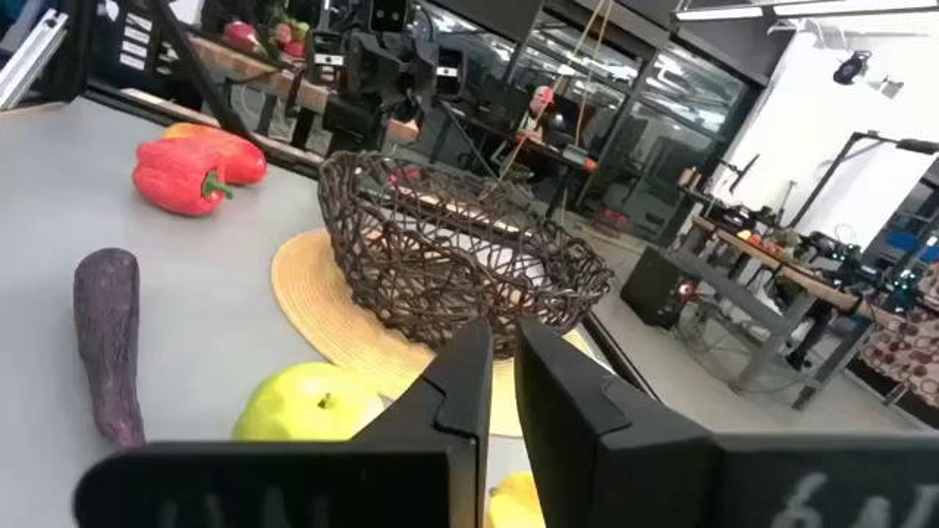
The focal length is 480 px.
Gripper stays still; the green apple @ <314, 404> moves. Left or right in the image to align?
Right
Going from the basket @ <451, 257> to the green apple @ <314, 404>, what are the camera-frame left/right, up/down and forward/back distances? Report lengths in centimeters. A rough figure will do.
Left: 6 cm / down: 7 cm / back: 13 cm
